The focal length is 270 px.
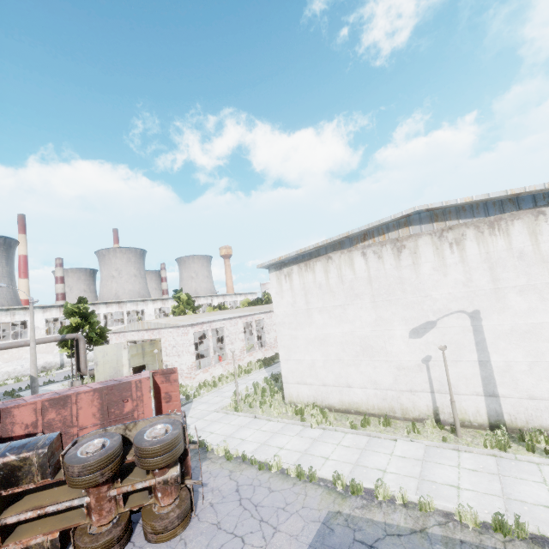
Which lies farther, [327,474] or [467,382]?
[467,382]

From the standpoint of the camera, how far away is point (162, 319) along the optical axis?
2622cm

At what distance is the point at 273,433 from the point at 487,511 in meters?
7.85

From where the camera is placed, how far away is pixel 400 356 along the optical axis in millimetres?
12164

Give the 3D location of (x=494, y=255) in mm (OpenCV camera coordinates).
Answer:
(8316, -729, 10375)

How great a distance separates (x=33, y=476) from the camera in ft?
22.5

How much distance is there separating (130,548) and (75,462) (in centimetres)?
281

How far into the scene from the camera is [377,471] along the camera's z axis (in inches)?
351

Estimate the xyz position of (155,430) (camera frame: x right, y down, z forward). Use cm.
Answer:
(-335, 438, 773)

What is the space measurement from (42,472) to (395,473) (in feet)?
32.6

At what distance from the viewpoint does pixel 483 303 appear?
10.5m

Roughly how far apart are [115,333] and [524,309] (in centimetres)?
3198

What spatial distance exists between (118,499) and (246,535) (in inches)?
142

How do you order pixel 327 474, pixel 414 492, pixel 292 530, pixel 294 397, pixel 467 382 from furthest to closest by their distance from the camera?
pixel 294 397 → pixel 467 382 → pixel 327 474 → pixel 414 492 → pixel 292 530

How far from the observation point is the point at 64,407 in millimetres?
11531

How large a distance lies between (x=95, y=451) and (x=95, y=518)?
70.8 inches

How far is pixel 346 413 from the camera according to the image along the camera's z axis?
44.2ft

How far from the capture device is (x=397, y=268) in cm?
1227

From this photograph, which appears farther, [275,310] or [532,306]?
[275,310]

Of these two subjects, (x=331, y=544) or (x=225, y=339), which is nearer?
(x=331, y=544)

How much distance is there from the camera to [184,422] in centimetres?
791

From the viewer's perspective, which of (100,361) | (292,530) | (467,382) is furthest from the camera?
(100,361)

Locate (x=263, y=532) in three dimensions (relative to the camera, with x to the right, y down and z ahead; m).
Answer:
(-0.28, 6.67, 7.11)
